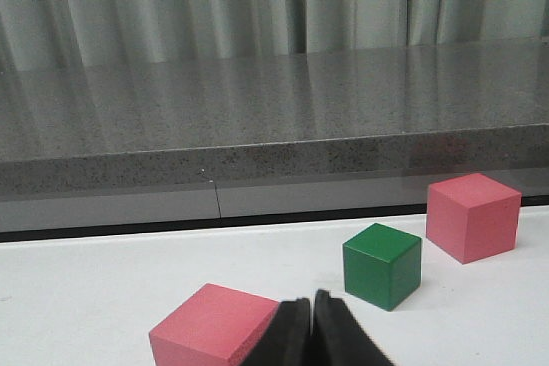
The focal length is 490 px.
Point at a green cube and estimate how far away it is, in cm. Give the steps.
Pixel: (382, 266)
Endpoints: (379, 306), (383, 225)
Size in the image = √((383 - 379)² + (306 - 225)²) = 81 px
True size ≈ 6.9 cm
Distance from the camera = focal length × true size / size in the image = 490 × 6.9 / 81 = 41.7 cm
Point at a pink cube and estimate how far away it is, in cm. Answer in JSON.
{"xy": [212, 340], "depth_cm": 29.4}
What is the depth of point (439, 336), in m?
0.368
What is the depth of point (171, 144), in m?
0.517
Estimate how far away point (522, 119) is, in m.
0.527
